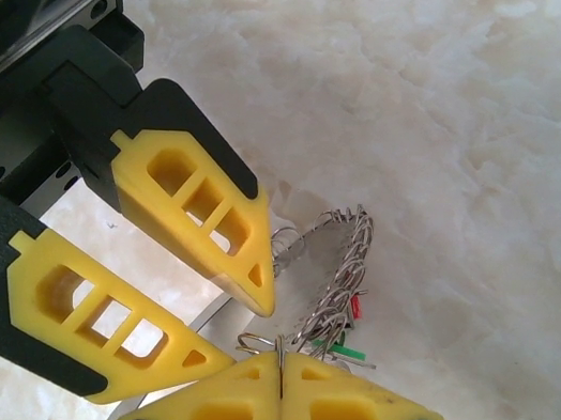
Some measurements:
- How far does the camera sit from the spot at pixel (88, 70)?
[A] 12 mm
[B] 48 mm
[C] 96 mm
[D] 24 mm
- [C] 96 mm
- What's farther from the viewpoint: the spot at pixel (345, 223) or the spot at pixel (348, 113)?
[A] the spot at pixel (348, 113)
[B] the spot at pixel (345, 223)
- [A] the spot at pixel (348, 113)
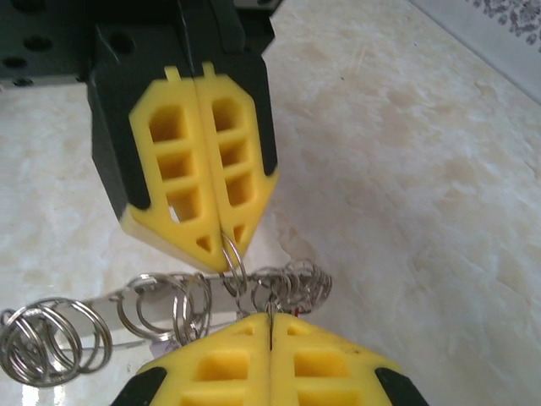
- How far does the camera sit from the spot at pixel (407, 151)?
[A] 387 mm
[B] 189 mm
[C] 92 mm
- [A] 387 mm
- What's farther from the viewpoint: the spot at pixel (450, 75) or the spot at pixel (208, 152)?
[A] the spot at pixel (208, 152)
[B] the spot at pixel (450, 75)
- [B] the spot at pixel (450, 75)
